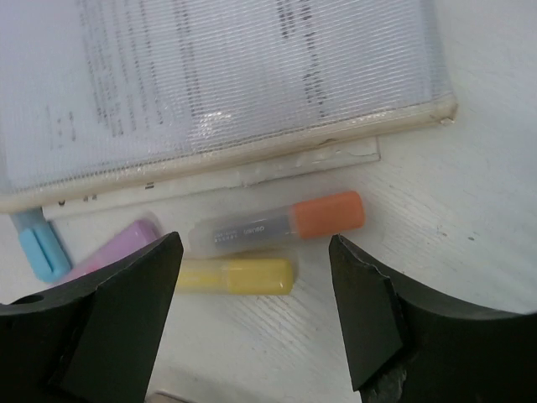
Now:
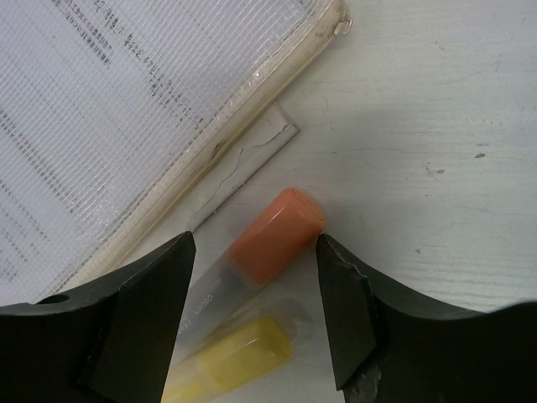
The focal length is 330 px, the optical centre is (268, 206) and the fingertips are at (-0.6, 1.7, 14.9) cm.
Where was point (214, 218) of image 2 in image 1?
[293, 180]
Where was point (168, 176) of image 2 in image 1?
[284, 137]
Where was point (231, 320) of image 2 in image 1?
[259, 250]
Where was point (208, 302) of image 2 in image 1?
[258, 230]
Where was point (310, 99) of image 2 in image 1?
[397, 146]
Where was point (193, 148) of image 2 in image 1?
[314, 131]
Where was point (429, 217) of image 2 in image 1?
[422, 256]
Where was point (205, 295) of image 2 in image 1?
[259, 224]
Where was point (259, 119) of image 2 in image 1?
[361, 139]
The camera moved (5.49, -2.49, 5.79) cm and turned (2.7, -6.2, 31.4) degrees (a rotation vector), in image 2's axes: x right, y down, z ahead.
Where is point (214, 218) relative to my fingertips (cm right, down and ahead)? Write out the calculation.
Match in image 1: (293, 180)
Lens distortion: small
Without the rotation = (293, 180) rotated by (-2.7, 6.2, -31.4) degrees = (314, 176)
Disparity in x = 314 − 214 = 100 px
Pixels from centre = 314 − 268 = 46 px
Depth = (focal length × move right − pixels from centre × move ahead) ÷ disparity = (330 × 5.49 − 46 × 5.79) ÷ 100 = (1811.7 − 266.34) ÷ 100 = 1545.36 ÷ 100 = 15.5 cm
Right of the camera = (x − centre x) × depth ÷ focal length = (214 − 268) × 15.5 ÷ 330 = -2.5 cm
Down from the camera = (y − centre y) × depth ÷ focal length = (218 − 206) × 15.5 ÷ 330 = 0.6 cm
Offset = (right, down, depth) − fingertips = (-2.5, 0.6, 15.5) − (-0.6, 1.7, 14.9) = (-1.9, -1.1, 0.6) cm
Between the fingers? maybe
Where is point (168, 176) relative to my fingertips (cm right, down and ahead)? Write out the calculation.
Match in image 1: (284, 137)
Lens distortion: small
Without the rotation = (284, 137) rotated by (-2.7, 6.2, -31.4) degrees = (284, 144)
Disparity in x = 284 − 168 = 116 px
Pixels from centre = 284 − 268 = 16 px
Depth = (focal length × move right − pixels from centre × move ahead) ÷ disparity = (330 × 5.49 − 16 × 5.79) ÷ 116 = (1811.7 − 92.64) ÷ 116 = 1719.06 ÷ 116 = 14.8 cm
Right of the camera = (x − centre x) × depth ÷ focal length = (168 − 268) × 14.8 ÷ 330 = -4.5 cm
Down from the camera = (y − centre y) × depth ÷ focal length = (176 − 206) × 14.8 ÷ 330 = -1.3 cm
Offset = (right, down, depth) − fingertips = (-4.5, -1.3, 14.8) − (-0.6, 1.7, 14.9) = (-3.9, -3.0, -0.1) cm
Between the fingers? no
